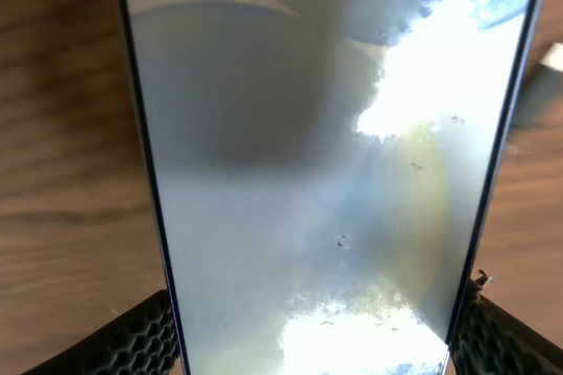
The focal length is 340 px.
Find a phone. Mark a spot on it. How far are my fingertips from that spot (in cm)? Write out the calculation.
Where the fingertips would meet: pixel (298, 307), depth ≈ 9.5 cm
Phone: pixel (325, 105), depth ≈ 6.6 cm
Ahead = object depth − fingertip depth = 6.6 − 9.5 = -2.9 cm
Right of the fingertips ≈ 0.6 cm
Down from the fingertips ≈ -5.0 cm
Total distance = √(ahead² + right² + down²) = √((-2.9)² + 0.6² + (-5.0)²) = 5.8 cm
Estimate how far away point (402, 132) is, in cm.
6.9
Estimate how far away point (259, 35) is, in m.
0.061
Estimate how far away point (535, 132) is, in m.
0.129
